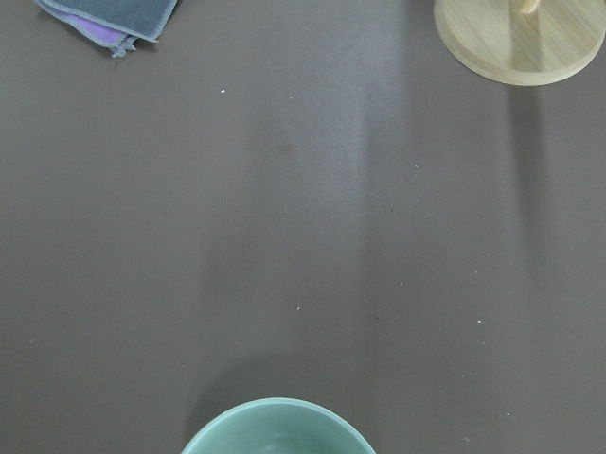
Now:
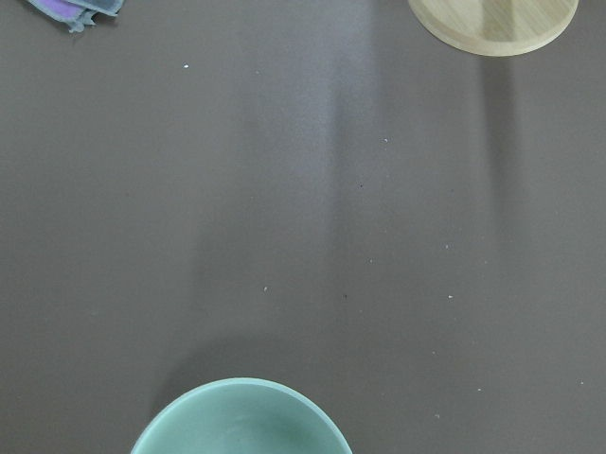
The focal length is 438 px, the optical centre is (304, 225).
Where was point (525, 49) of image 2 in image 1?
[554, 79]
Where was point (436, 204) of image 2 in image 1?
[465, 230]
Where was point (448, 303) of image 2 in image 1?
[477, 327]
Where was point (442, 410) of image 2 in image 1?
[471, 433]
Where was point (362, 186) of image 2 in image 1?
[392, 211]
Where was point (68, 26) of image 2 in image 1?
[111, 52]
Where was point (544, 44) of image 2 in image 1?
[572, 75]
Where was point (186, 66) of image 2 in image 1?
[222, 91]
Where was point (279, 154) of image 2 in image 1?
[312, 178]
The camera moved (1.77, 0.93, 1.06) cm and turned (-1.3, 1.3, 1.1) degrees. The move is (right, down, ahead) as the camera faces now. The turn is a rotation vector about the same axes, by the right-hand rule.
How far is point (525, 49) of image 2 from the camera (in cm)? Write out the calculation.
In image 1: (554, 79)
Lens distortion: small
Without the rotation = (554, 79) rotated by (1.3, -1.3, -1.1) degrees = (540, 65)
Disparity in y = 65 − 49 = 16 px
Pixels from centre = 65 − 225 = -160 px
Depth = (focal length × move down − pixels from centre × move ahead) ÷ disparity = (438 × 0.93 − (-160) × 1.06) ÷ 16 = (407.34 − (-169.6)) ÷ 16 = 576.94 ÷ 16 = 36.1 cm
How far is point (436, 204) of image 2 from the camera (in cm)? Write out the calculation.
In image 1: (465, 230)
Lens distortion: small
Without the rotation = (465, 230) rotated by (1.3, -1.3, -1.1) degrees = (454, 217)
Disparity in x = 454 − 436 = 18 px
Pixels from centre = 454 − 304 = 150 px
Depth = (focal length × move right − pixels from centre × move ahead) ÷ disparity = (438 × 1.77 − 150 × 1.06) ÷ 18 = (775.26 − 159) ÷ 18 = 616.26 ÷ 18 = 34.2 cm
